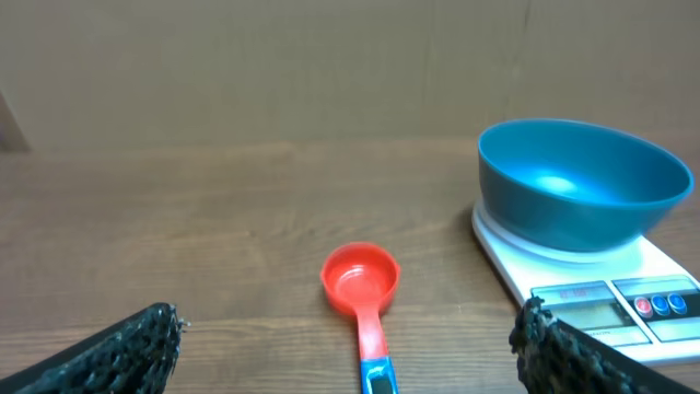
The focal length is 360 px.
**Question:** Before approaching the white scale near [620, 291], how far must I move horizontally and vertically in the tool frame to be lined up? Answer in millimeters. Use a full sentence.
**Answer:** Aligning the claw with the white scale near [620, 291] in the end effector's frame takes 221 millimeters to the right and 124 millimeters down.

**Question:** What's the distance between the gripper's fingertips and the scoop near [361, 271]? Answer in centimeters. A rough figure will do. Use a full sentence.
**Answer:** Measured at the fingertips, my distance to the scoop near [361, 271] is 23 centimeters.

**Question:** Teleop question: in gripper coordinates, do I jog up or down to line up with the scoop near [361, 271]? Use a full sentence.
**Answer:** In the end effector's frame, pointing straight at the scoop near [361, 271] requires the gripper to move down.

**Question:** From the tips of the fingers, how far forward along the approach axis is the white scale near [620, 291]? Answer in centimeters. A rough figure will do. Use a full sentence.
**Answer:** Moving straight along its axis, the tool tip reaches the level of the white scale near [620, 291] after 16 centimeters.

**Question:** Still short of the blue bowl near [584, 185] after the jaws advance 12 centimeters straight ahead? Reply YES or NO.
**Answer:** YES

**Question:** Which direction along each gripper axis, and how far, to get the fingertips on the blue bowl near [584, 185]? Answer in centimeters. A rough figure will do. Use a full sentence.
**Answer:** The fingertips will meet the blue bowl near [584, 185] after a gripper-frame move of 25 centimeters to the right, 8 centimeters down and 28 centimeters forward.

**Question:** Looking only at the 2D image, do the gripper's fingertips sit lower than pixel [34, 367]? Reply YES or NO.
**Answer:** NO.

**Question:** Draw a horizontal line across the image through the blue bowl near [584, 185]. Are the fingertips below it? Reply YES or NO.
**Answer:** YES.

